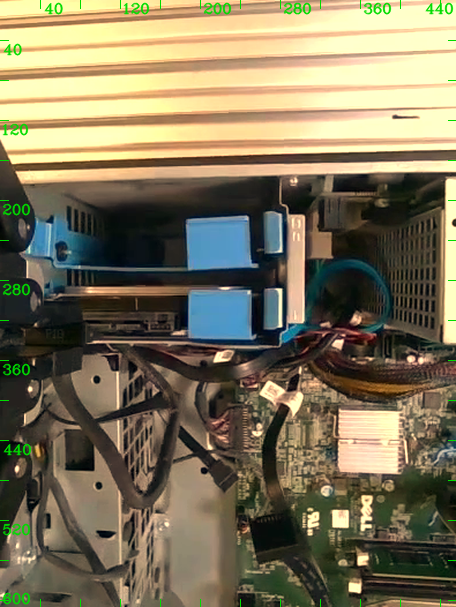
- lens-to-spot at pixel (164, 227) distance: 33 cm
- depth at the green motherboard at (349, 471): 32 cm
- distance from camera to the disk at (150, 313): 19 cm
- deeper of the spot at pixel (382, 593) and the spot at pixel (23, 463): the spot at pixel (382, 593)
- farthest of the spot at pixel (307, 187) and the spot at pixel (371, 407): the spot at pixel (371, 407)
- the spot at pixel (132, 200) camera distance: 24 cm
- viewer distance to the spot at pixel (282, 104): 33 cm
